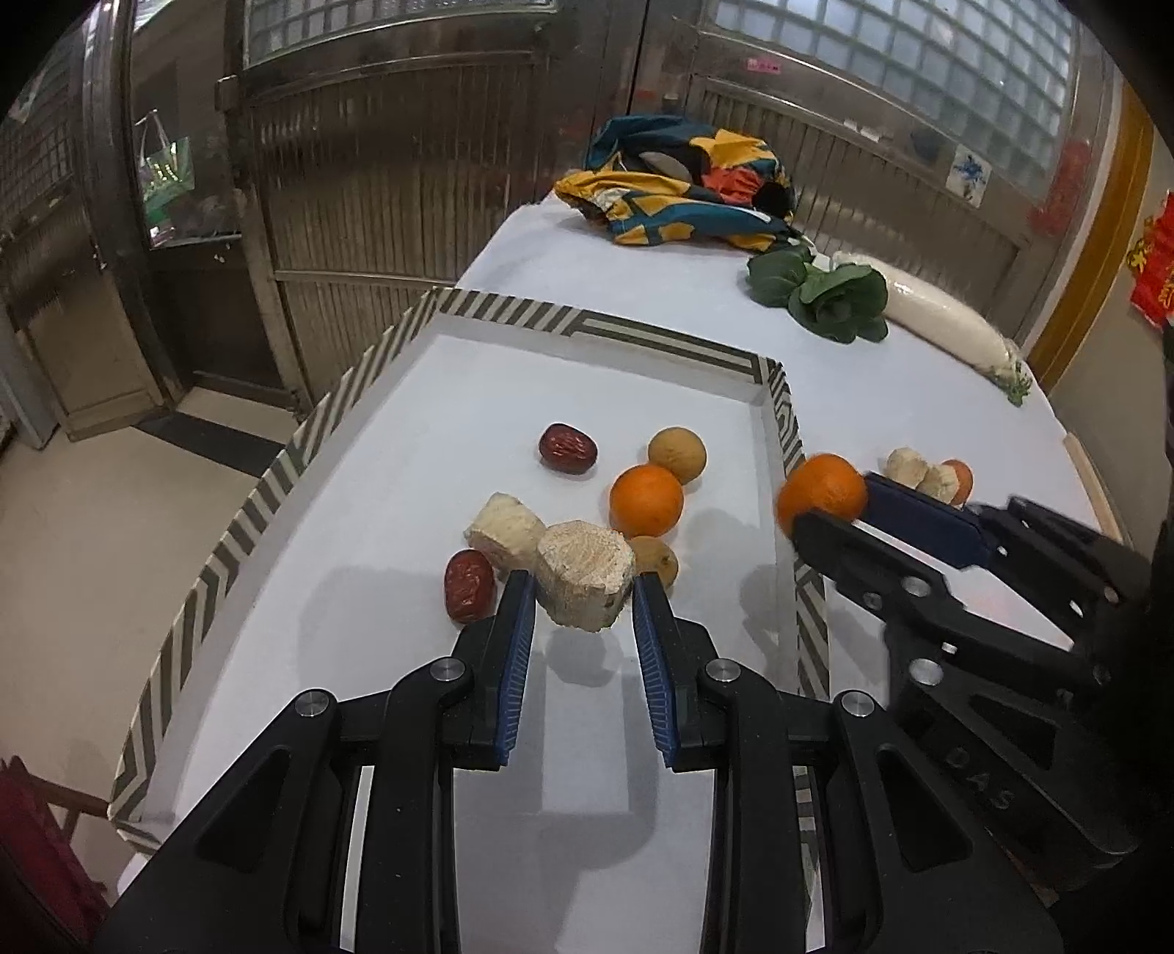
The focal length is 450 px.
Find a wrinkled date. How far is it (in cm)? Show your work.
Location: (564, 448)
Endpoints: (541, 437), (594, 463)
Span in pixels = √((594 - 541)² + (463 - 437)²) = 59 px
Physical span ≈ 2.7 cm
Depth = focal length · physical span / span in pixels = 450 · 2.7 / 59 = 20.6 cm
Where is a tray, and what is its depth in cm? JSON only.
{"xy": [320, 588], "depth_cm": 16.0}
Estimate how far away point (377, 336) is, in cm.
88.2
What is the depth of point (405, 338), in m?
0.237
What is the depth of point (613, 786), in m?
0.129
